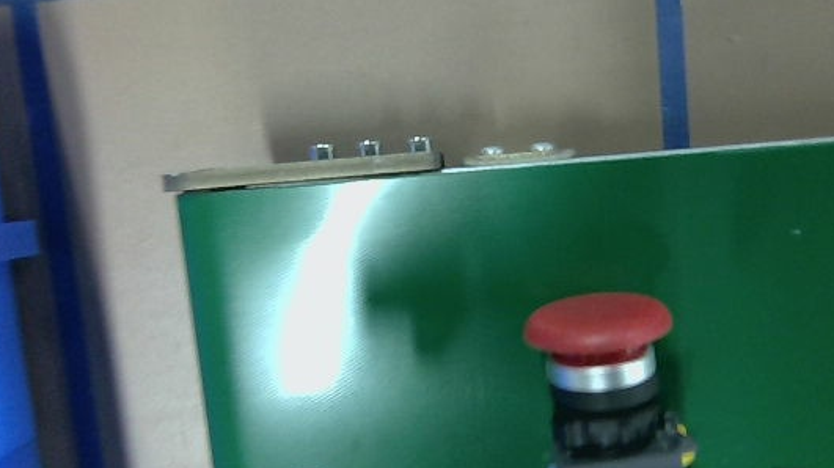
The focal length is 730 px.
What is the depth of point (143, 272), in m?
0.28
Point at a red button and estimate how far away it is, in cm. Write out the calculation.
Position in the image: (591, 329)
Edges: (524, 335), (672, 322)
Span in pixels = sqrt((672 - 524)^2 + (335 - 322)^2) = 149 px
Actual span ≈ 4.3 cm
Distance = focal length * actual span / span in pixels = 730 * 4.3 / 149 = 21.1 cm
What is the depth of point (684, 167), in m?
0.21
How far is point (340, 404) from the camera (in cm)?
21.8
